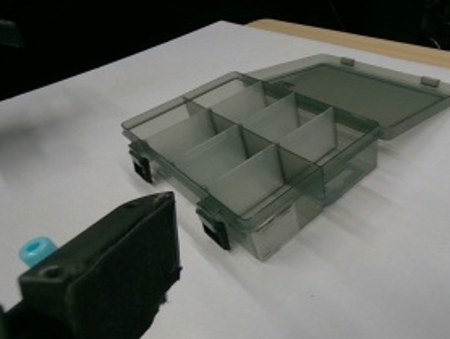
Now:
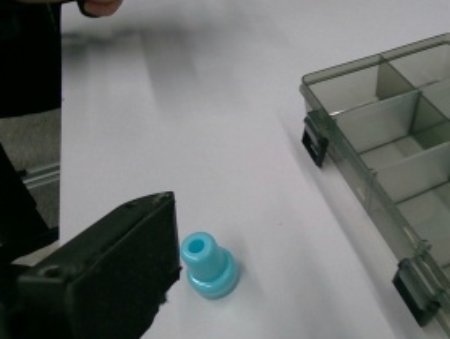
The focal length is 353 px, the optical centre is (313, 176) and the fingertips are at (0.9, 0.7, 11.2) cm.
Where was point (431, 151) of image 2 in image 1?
[214, 139]
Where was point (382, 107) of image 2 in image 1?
[185, 127]
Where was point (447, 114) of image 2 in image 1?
[232, 119]
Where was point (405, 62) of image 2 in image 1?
[205, 97]
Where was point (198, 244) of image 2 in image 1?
[34, 244]
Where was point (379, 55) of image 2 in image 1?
[182, 97]
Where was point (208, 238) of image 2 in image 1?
[45, 240]
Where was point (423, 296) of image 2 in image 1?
[210, 222]
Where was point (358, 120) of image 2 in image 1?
[168, 139]
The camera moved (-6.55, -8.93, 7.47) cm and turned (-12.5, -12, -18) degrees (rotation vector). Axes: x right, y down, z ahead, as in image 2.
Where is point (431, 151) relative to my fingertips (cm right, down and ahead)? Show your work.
In image 1: (214, 139)
Lens distortion: small
With the camera's turn undone = (214, 139) rotated by (12.5, 12, 18) degrees = (315, 43)
Shift in x = 315 − 431 = -116 px
Pixels from centre = 315 − 313 = 2 px
Depth = (focal length × move right − pixels from centre × move ahead) / shift = (353 × (-6.55) − 2 × 7.47) / (-116) = (-2312.15 − 14.94) / (-116) = -2327.09 / (-116) = 20.1 cm
Right of the camera = (x − centre x) × depth / focal length = (431 − 313) × 20.1 / 353 = 6.7 cm
Down from the camera = (y − centre y) × depth / focal length = (151 − 176) × 20.1 / 353 = -1.4 cm
Offset = (right, down, depth) − fingertips = (6.7, -1.4, 20.1) − (0.9, 0.7, 11.2) = (5.8, -2.1, 8.9) cm
Between the fingers? no
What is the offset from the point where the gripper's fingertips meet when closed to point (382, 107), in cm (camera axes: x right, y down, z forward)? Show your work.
In image 1: (185, 127)
Lens distortion: small
With the camera's turn undone = (185, 127) rotated by (12.5, 12, 18) degrees = (291, 23)
Shift in x = 291 − 382 = -91 px
Pixels from centre = 291 − 313 = -22 px
Depth = (focal length × move right − pixels from centre × move ahead) / shift = (353 × (-6.55) − (-22) × 7.47) / (-91) = (-2312.15 − (-164.34)) / (-91) = -2147.81 / (-91) = 23.6 cm
Right of the camera = (x − centre x) × depth / focal length = (382 − 313) × 23.6 / 353 = 4.6 cm
Down from the camera = (y − centre y) × depth / focal length = (107 − 176) × 23.6 / 353 = -4.6 cm
Offset = (right, down, depth) − fingertips = (4.6, -4.6, 23.6) − (0.9, 0.7, 11.2) = (3.7, -5.3, 12.4) cm
Between the fingers? no
